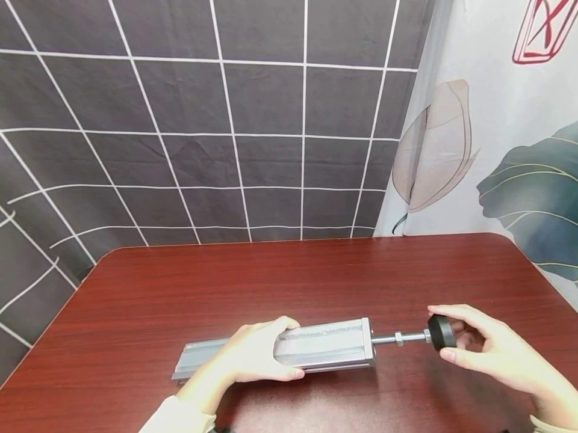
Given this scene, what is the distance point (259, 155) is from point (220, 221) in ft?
0.707

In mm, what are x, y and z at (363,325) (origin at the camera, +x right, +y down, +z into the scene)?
(103, 166, 379)

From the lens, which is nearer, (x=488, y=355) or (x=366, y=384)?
(x=488, y=355)

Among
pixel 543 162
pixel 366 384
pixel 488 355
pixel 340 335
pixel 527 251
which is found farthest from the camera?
pixel 527 251

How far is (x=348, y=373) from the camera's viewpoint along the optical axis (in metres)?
0.452

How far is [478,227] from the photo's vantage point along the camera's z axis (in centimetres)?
67.0

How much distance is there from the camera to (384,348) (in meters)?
0.483

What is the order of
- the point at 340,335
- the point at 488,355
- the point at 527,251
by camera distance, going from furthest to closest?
the point at 527,251
the point at 340,335
the point at 488,355

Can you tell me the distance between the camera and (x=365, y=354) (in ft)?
1.146

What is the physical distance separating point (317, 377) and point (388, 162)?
44.8cm

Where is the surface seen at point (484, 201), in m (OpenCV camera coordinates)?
(0.451, -0.039, 0.607)

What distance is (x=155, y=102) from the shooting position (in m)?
0.478

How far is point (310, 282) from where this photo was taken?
0.603 metres

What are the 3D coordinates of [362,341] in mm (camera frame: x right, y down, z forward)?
(98, 185, 367)

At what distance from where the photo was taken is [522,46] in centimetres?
40.3

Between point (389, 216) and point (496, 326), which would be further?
point (389, 216)

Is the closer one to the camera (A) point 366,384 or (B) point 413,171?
(A) point 366,384

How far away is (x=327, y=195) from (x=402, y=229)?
8.85 inches

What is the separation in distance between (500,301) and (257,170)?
56.6cm

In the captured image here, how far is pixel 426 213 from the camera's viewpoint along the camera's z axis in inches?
25.16

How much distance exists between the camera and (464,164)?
1.766 feet

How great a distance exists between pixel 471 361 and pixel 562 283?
0.414 m

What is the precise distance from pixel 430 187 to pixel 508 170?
0.171 metres
